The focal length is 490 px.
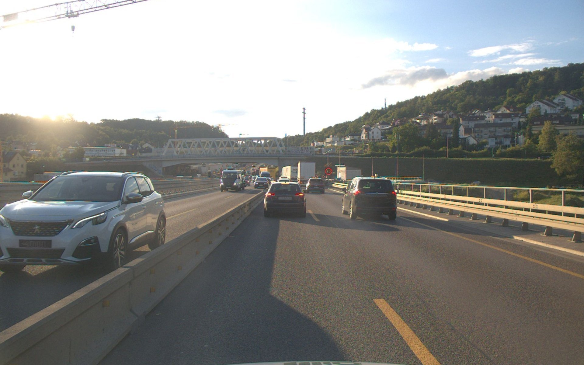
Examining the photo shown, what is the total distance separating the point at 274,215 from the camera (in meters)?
20.6

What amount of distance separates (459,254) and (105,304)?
26.2ft

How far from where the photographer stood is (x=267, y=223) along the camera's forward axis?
17.2 metres

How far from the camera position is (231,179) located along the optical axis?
54.2 m

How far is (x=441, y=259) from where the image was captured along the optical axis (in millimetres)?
9663

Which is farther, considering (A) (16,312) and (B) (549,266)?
(B) (549,266)

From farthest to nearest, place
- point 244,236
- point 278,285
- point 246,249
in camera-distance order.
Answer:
1. point 244,236
2. point 246,249
3. point 278,285

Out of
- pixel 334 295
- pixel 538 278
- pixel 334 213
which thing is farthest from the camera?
pixel 334 213

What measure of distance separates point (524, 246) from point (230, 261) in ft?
24.0

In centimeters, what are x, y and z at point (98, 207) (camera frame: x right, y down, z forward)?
(-338, 45, 836)

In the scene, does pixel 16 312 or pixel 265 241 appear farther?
pixel 265 241

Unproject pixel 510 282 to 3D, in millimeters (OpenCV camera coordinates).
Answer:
(3272, 1505, 7522)

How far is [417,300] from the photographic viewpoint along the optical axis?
21.1ft

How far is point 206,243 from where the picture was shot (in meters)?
9.72

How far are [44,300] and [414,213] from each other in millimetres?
18961

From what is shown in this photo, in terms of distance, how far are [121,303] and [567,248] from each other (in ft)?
34.0

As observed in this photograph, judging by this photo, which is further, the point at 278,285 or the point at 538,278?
the point at 538,278

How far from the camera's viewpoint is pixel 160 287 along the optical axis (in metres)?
5.97

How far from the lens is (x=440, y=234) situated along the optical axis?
14223mm

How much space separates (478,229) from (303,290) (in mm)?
10622

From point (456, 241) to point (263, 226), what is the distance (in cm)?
623

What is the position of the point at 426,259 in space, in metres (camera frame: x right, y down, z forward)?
(2.54, 1.49, 9.59)

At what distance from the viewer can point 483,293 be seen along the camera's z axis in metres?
6.69
